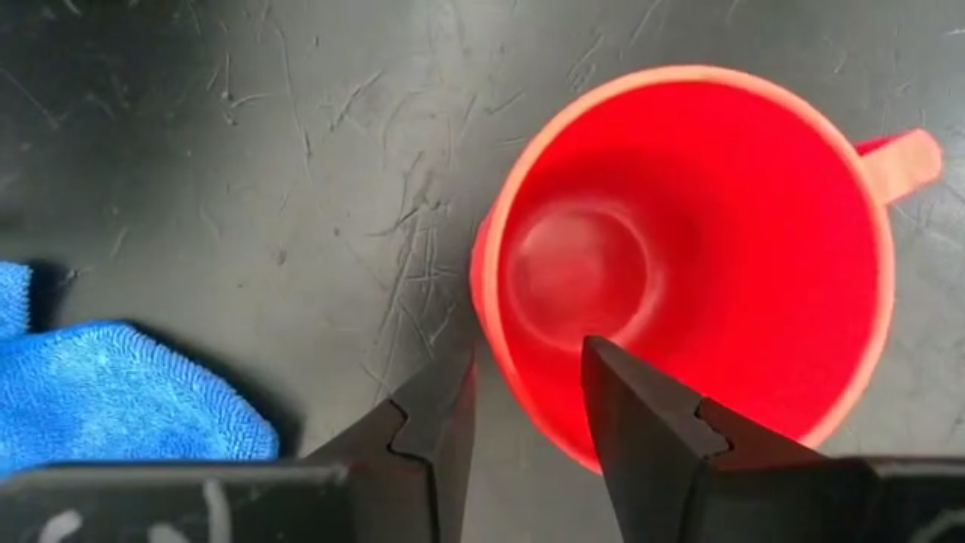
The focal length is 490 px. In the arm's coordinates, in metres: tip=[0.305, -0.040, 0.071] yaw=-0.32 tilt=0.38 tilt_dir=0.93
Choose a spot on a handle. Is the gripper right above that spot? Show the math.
Handle: at (899, 157)
Spot straight below the gripper: (498, 336)
Offset right in the image ≈ 0.088 m
Offset up in the image ≈ 0.047 m
Image right, in the arm's axes = (cos(yaw), sin(yaw)) = (cos(-0.32), sin(-0.32)) = (0.949, -0.315)
Image up, in the arm's axes = (-sin(yaw), cos(yaw)) = (0.315, 0.949)
Move = offset right × image right + offset up × image up = 0.088 × (0.949, -0.315) + 0.047 × (0.315, 0.949) = (0.098, 0.017) m
Goal = tip + move = (0.305, -0.040) + (0.098, 0.017) = (0.403, -0.023) m
Length of the move = √(0.098² + 0.017²) = 0.099 m
Lined up (within 0.02 m)? 0.099 ≥ 0.02, so no
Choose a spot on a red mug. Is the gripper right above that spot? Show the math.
Red mug: at (685, 236)
Spot straight below the gripper: (498, 336)
Offset right in the image ≈ 0.057 m
Offset up in the image ≈ 0.032 m
Image right, in the arm's axes = (cos(yaw), sin(yaw)) = (cos(-0.32), sin(-0.32)) = (0.949, -0.315)
Image up, in the arm's axes = (-sin(yaw), cos(yaw)) = (0.315, 0.949)
Move = offset right × image right + offset up × image up = 0.057 × (0.949, -0.315) + 0.032 × (0.315, 0.949) = (0.064, 0.012) m
Goal = tip + move = (0.305, -0.040) + (0.064, 0.012) = (0.369, -0.028) m
Length of the move = √(0.064² + 0.012²) = 0.065 m
Lined up (within 0.02 m)? 0.065 ≥ 0.02, so no
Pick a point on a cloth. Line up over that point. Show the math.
Cloth: at (109, 398)
Spot straight below the gripper: (498, 336)
Offset right in the image ≈ -0.132 m
Offset up in the image ≈ -0.023 m
Image right, in the arm's axes = (cos(yaw), sin(yaw)) = (cos(-0.32), sin(-0.32)) = (0.949, -0.315)
Image up, in the arm's axes = (-sin(yaw), cos(yaw)) = (0.315, 0.949)
Move = offset right × image right + offset up × image up = -0.132 × (0.949, -0.315) + (-0.023) × (0.315, 0.949) = (-0.133, 0.020) m
Goal = tip + move = (0.305, -0.040) + (-0.133, 0.020) = (0.172, -0.020) m
Length of the move = √((-0.133)² + 0.020²) = 0.134 m
Lined up before moving (within 0.02 m)? 0.134 ≥ 0.02, so no
